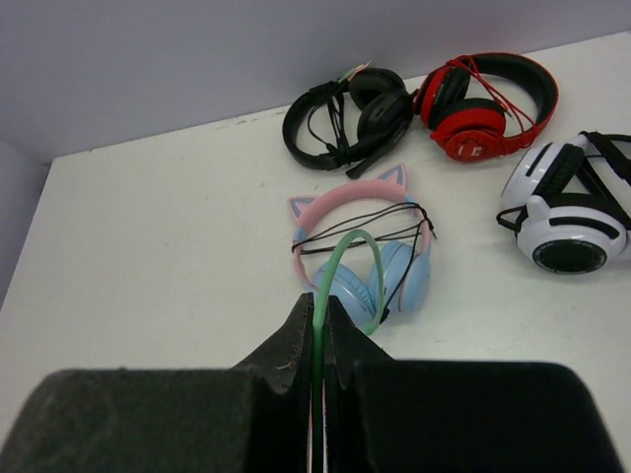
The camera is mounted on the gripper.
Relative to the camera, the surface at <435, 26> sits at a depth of 0.547 meters.
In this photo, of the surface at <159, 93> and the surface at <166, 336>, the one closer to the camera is the surface at <166, 336>.
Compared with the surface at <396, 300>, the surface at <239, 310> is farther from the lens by 0.114 meters.
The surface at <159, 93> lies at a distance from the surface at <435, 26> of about 0.448 meters.
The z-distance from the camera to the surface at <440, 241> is 0.495 meters.
